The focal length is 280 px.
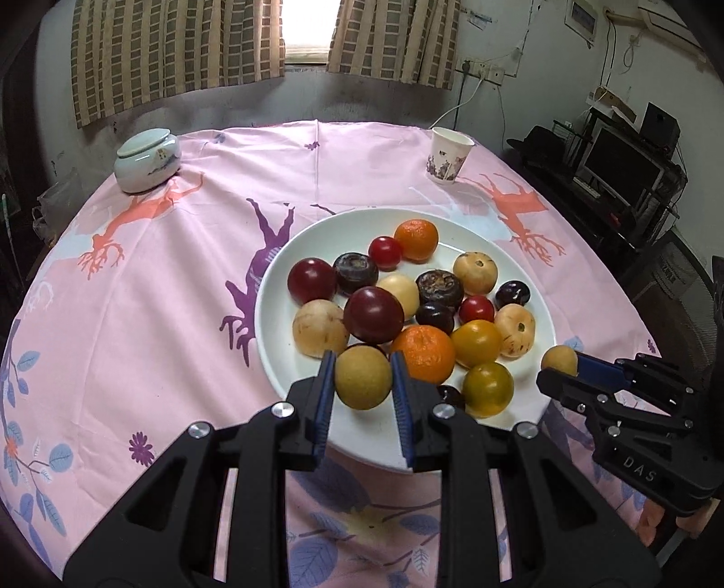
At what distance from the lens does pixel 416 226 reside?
0.266m

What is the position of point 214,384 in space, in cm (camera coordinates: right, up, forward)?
(-10.8, -7.1, 17.4)

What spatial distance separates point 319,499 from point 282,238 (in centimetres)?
24.8

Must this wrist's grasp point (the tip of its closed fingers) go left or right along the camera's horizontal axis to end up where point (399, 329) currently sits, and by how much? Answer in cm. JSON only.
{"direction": "right", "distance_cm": 2.6}

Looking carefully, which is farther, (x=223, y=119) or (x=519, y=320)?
(x=223, y=119)

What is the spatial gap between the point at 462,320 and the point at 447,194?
247 millimetres

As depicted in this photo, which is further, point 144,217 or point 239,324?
point 144,217

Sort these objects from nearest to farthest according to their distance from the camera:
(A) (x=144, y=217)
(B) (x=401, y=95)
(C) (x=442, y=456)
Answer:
1. (C) (x=442, y=456)
2. (A) (x=144, y=217)
3. (B) (x=401, y=95)

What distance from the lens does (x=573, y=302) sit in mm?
269

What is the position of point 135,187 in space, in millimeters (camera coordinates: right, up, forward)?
(-382, 167, 330)

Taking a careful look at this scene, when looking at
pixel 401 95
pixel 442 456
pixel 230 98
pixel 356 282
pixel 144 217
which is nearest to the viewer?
pixel 442 456

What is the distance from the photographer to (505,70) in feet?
2.742

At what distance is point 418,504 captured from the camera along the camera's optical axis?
139 millimetres

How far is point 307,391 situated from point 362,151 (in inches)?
18.56

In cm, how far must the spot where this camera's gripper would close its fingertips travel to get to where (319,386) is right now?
4.0

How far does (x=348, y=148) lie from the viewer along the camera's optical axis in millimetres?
471

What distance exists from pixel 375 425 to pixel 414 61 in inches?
38.85

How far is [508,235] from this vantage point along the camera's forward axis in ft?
1.108

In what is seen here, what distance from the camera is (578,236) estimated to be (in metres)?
0.381

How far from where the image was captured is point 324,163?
0.422m

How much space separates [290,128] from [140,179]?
0.328 m

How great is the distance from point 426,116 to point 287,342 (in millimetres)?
1144

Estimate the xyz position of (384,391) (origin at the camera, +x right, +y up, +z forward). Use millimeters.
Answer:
(9, -43, 109)

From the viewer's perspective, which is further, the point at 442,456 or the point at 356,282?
the point at 356,282

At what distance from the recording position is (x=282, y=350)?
0.610ft

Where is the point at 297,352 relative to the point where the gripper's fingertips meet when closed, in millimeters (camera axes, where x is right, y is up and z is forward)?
(-47, -13, 64)

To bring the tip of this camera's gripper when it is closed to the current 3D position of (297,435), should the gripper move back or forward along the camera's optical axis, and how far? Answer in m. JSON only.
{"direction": "back", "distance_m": 0.059}
